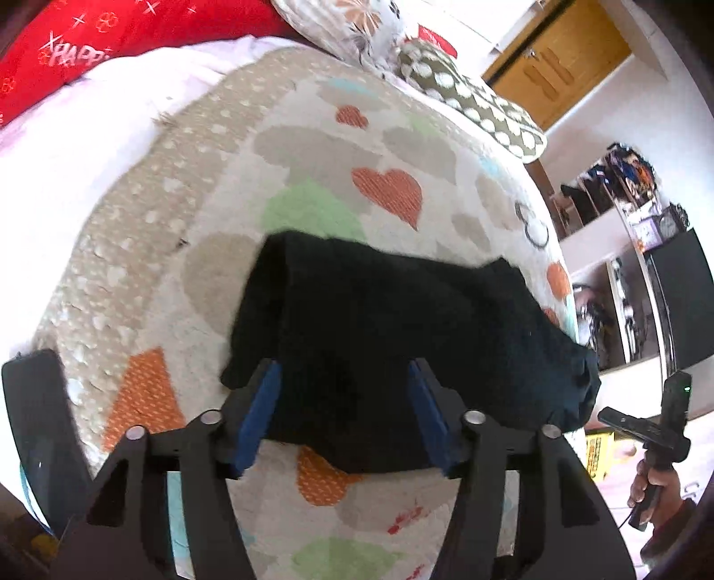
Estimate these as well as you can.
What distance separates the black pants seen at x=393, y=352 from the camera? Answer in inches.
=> ~7.6 inches
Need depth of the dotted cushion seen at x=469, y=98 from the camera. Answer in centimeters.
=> ~44.3 centimeters
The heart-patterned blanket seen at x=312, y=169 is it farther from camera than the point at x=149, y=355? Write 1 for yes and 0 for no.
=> 1
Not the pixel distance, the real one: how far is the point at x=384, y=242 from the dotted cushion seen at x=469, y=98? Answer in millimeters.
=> ~479 millimeters
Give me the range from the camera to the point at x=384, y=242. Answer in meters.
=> ~0.261 meters
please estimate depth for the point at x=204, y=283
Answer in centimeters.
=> ~18.4 centimeters
